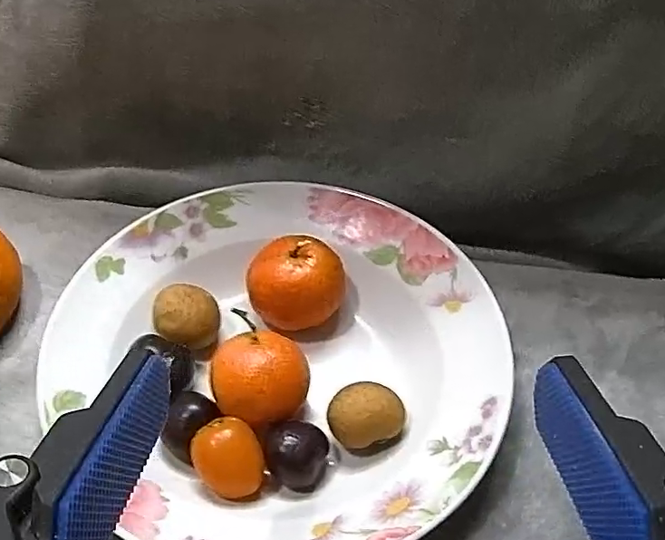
Question: How far is it from the point at (137,316) over to the point at (353,348), in cm? Answer in JSON.
Answer: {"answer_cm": 9.2}

Question: depth of the point at (113,460)
(in cm) Answer in JSON.
Answer: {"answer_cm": 8.7}

Question: Estimate the distance from the camera to the point at (137,316). (in cm) Answer in JSON.
Answer: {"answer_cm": 22.7}

Question: The point at (375,176) is how far from the camera, in cm? Answer in JSON.
Answer: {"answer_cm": 26.8}

